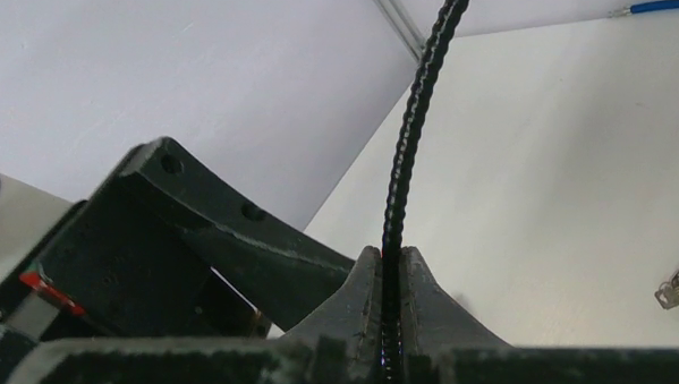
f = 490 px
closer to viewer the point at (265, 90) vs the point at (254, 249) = the point at (254, 249)
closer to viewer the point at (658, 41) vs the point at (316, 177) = the point at (658, 41)
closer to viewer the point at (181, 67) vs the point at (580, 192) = the point at (580, 192)
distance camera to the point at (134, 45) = 28.6 inches
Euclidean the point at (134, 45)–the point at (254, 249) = 25.7 inches
